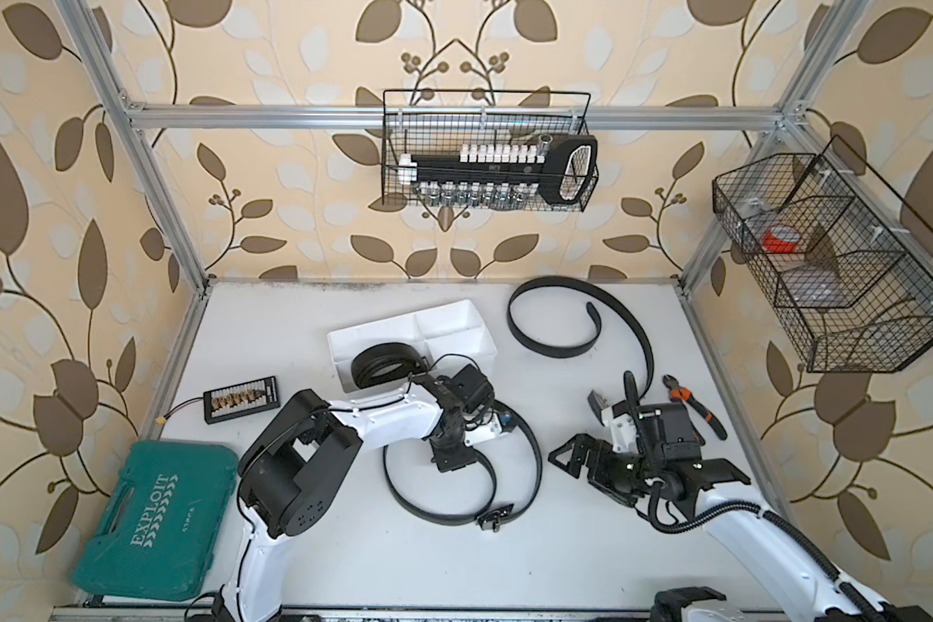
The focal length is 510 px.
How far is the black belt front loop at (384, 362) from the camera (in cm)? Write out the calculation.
Edge pixels: (350, 374), (417, 350)
Actual size ~ 13.8 cm
Size in the image = sqrt((417 - 350)**2 + (374 - 350)**2) = 71 px
Depth = focal length * actual size / size in the image = 510 * 13.8 / 71 = 99.1 cm
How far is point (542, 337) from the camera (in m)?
1.124
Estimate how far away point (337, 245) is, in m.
1.185
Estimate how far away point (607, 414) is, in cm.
83.6
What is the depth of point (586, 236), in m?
1.164
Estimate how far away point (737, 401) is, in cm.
108.0
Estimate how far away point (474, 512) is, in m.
0.869
